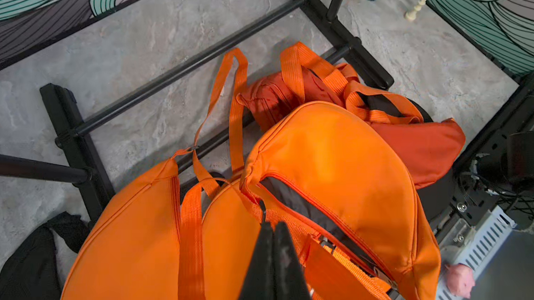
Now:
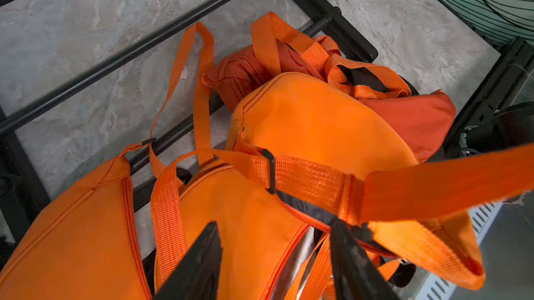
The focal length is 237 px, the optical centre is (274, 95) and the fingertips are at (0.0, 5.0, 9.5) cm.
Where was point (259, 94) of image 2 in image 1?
[279, 127]
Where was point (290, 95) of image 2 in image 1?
[308, 126]
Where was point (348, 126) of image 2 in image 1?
[358, 155]
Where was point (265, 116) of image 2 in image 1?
[283, 146]
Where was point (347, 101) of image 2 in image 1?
[360, 130]
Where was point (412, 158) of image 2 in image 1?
[411, 190]
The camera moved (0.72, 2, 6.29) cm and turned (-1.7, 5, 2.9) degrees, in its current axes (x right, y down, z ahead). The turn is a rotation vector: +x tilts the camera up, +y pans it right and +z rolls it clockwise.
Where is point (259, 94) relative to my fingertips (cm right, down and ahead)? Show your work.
Same point in image 1: (279, 127)
Lens distortion: small, but non-square pixels can throw off triangulation
Depth ≈ 26.1 cm
Right of the camera = (x − centre x) × depth / focal length = (259 − 274) × 26.1 / 237 = -1.7 cm
Down from the camera = (y − centre y) × depth / focal length = (94 − 95) × 26.1 / 237 = -0.1 cm
Offset = (right, down, depth) − fingertips = (-1.7, -0.1, 26.1) − (0.0, 5.0, 9.5) = (-1.7, -5.1, 16.6) cm
Between the fingers? no
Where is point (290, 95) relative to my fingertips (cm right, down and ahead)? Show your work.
Same point in image 1: (308, 126)
Lens distortion: small, but non-square pixels can throw off triangulation
Depth ≈ 25.5 cm
Right of the camera = (x − centre x) × depth / focal length = (290 − 274) × 25.5 / 237 = 1.7 cm
Down from the camera = (y − centre y) × depth / focal length = (95 − 95) × 25.5 / 237 = 0.0 cm
Offset = (right, down, depth) − fingertips = (1.7, 0.0, 25.5) − (0.0, 5.0, 9.5) = (1.7, -5.0, 16.0) cm
Between the fingers? no
